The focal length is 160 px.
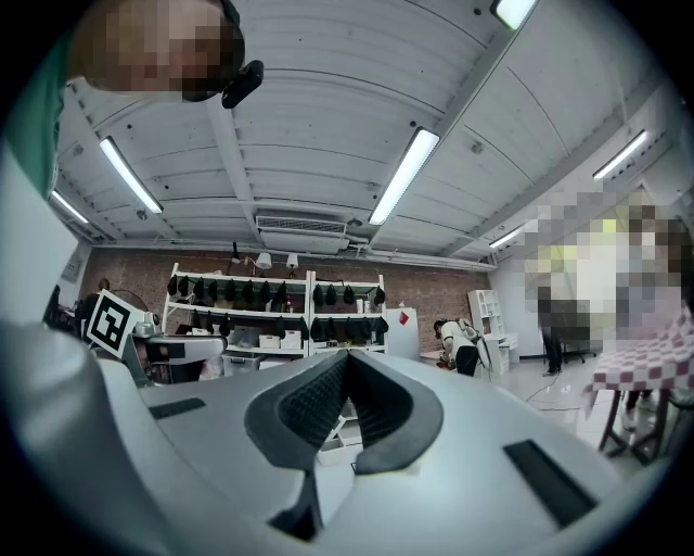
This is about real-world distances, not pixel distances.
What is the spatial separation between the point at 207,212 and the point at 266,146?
1746 mm

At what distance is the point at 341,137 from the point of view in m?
1.38

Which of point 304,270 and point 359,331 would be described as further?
point 304,270

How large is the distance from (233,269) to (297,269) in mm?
1182

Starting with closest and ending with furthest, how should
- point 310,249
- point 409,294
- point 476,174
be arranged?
1. point 476,174
2. point 310,249
3. point 409,294

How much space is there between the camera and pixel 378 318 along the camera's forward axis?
2.17 meters

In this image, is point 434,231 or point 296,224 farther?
point 434,231

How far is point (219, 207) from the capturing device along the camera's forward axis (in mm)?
2140

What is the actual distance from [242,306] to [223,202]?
1.52 m

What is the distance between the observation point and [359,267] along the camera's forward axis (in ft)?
10.66

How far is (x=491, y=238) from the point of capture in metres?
3.09

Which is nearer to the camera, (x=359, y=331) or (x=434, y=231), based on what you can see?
(x=359, y=331)

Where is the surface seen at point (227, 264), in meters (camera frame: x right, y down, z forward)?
(-2.330, -0.152, 2.686)

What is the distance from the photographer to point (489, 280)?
4052 mm

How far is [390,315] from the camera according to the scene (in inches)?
90.78

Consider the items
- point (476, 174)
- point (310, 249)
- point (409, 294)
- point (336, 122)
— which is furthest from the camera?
point (409, 294)

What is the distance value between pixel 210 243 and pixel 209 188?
4.099 ft

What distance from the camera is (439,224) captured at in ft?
9.08

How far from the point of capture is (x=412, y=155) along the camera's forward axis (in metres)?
1.20

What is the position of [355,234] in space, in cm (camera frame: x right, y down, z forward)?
(9.3, -73.4, 308.6)

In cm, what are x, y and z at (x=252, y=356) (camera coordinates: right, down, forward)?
(-132.0, 113.4, 187.7)

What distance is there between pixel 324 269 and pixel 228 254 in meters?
1.94

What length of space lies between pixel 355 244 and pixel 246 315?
2010 mm
